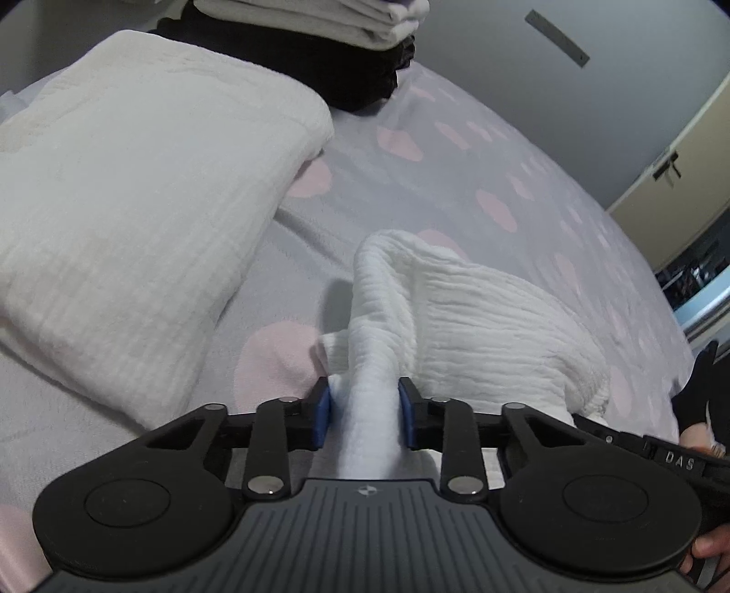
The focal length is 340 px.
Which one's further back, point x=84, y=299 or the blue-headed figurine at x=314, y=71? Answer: I can't tell, because I don't see any blue-headed figurine.
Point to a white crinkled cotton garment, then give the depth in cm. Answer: x=479, y=315, 16 centimetres
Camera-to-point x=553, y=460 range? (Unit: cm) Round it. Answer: 6 centimetres
